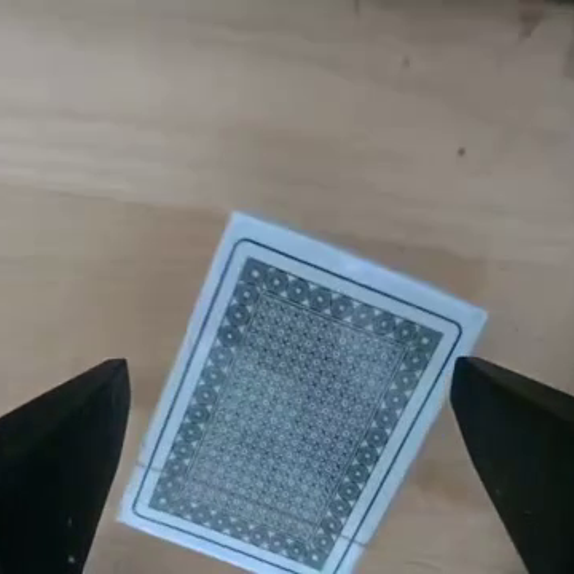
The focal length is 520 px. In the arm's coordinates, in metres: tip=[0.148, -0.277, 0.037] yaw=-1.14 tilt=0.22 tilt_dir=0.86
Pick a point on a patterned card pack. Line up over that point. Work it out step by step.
Patterned card pack: pixel (305, 397)
Where the gripper would land: (290, 348)
Gap right in the image ≈ 0.004 m
Gap up in the image ≈ -0.014 m
Image right, in the arm's axes = (cos(yaw), sin(yaw)) = (cos(-1.14), sin(-1.14)) = (0.418, -0.909)
Image up, in the arm's axes = (-sin(yaw), cos(yaw)) = (0.909, 0.418)
Move = gap right × image right + gap up × image up = 0.004 × (0.418, -0.909) + (-0.014) × (0.909, 0.418) = (-0.011, -0.009) m
Goal = tip + move = (0.148, -0.277) + (-0.011, -0.009) = (0.137, -0.286) m
Distance to move = √((-0.011)² + (-0.009)²) = 0.014 m
Lined up before moving (within 0.02 m)? 0.014 < 0.02, so yes
